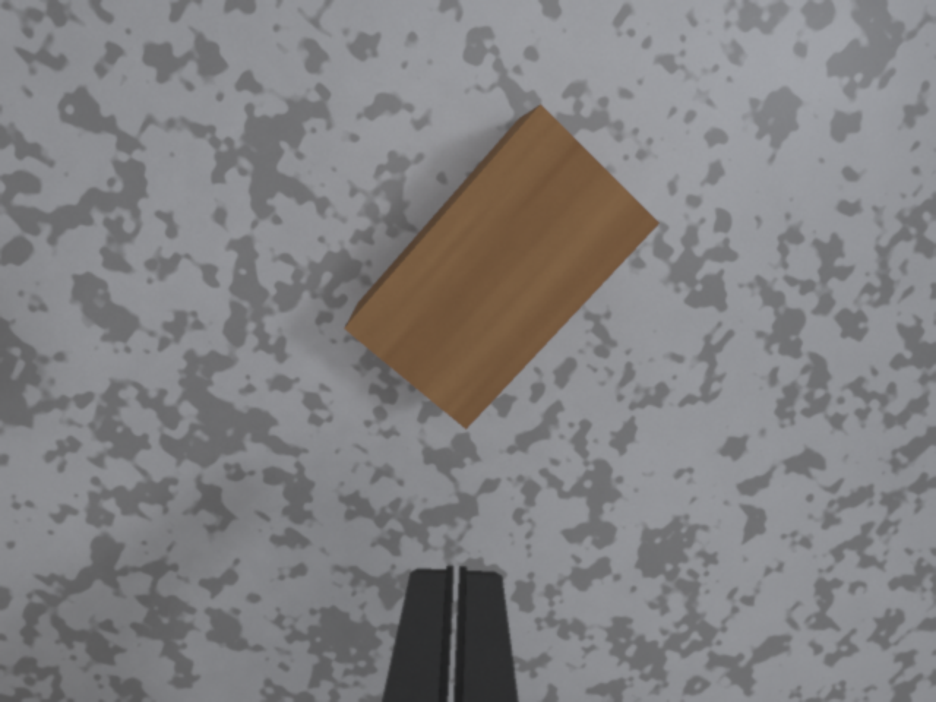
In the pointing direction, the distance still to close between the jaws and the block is 0.071 m.
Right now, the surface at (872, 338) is 0.160 m from the gripper tips.
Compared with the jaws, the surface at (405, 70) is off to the left.
